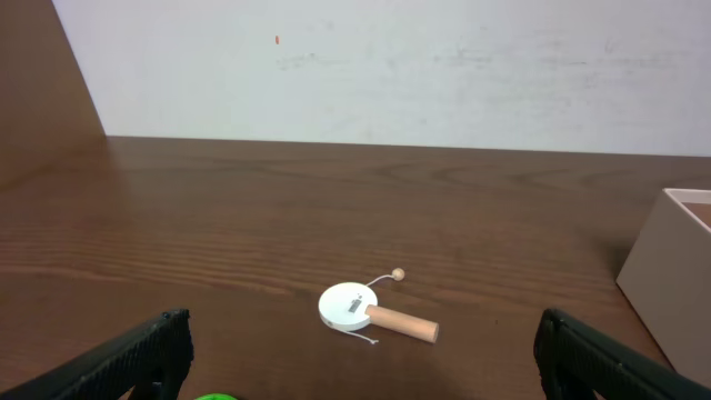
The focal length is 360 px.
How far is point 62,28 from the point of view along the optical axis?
1.845 ft

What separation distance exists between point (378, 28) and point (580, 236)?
37.4 centimetres

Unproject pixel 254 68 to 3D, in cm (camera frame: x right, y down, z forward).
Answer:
(-16.1, -20.7, 55.9)

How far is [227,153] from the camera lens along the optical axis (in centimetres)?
58.5

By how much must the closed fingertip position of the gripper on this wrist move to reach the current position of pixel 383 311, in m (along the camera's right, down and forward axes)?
(0.021, 0.055, 0.194)

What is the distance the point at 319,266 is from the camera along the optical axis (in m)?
0.357

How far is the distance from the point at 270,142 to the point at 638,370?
1.999ft

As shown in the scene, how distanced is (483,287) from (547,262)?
3.14 inches

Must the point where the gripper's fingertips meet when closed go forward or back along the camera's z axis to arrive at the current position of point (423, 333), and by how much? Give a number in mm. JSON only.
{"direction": "forward", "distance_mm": 175}

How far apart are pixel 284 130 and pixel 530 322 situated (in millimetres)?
466

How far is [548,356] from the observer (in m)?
0.086

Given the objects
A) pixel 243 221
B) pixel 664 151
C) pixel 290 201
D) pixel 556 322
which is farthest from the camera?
pixel 664 151

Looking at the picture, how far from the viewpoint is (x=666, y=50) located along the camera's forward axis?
48.2 centimetres

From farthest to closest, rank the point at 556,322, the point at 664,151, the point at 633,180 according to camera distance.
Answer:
the point at 664,151 > the point at 633,180 > the point at 556,322

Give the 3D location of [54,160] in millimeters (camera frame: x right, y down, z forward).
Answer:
(-485, -65, 571)

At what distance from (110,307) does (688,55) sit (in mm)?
742

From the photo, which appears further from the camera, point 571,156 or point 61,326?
point 571,156

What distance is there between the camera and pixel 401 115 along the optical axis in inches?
22.51

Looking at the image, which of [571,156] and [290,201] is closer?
[290,201]

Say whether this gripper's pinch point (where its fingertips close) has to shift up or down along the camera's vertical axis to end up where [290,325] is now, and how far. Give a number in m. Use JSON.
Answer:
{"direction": "down", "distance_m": 0.068}

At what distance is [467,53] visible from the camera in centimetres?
51.3

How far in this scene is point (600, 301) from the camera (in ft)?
1.040

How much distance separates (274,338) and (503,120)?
0.463 m

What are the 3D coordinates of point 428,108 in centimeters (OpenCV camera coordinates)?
(10.9, -14.4, 56.1)

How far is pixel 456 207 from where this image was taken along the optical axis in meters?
0.447

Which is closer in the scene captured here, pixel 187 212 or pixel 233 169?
pixel 187 212

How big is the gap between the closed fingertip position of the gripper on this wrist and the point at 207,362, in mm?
222
